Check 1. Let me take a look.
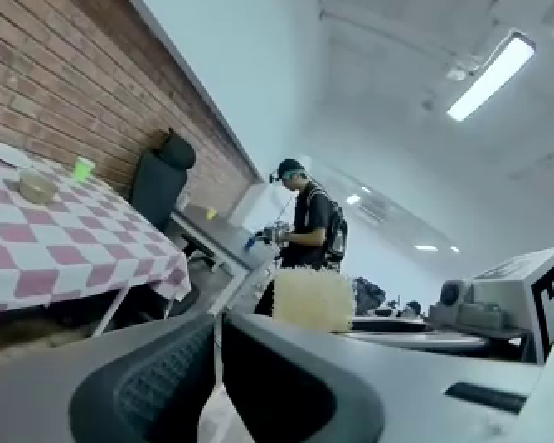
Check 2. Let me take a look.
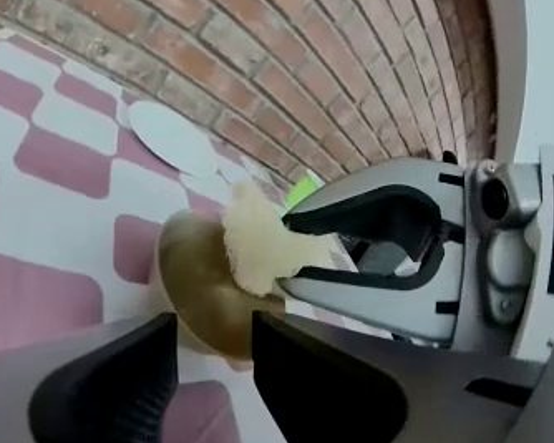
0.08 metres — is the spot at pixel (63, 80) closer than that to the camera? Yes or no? No
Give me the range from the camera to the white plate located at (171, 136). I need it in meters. ~0.33 metres
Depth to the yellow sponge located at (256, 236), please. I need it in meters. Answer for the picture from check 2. ~0.14 metres
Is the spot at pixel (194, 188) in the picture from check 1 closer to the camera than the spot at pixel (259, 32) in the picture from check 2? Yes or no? No
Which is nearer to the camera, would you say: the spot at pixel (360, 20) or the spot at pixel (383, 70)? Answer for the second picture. The spot at pixel (360, 20)
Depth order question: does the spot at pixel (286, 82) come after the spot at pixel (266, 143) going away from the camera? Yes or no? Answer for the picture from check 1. No
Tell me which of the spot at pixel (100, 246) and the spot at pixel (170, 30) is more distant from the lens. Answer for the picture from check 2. The spot at pixel (170, 30)
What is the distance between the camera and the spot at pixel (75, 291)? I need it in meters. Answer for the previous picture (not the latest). ~0.45 metres
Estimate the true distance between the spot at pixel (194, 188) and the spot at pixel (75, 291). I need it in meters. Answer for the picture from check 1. ~1.72 metres
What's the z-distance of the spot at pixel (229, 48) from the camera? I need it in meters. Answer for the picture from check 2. ~0.35 metres
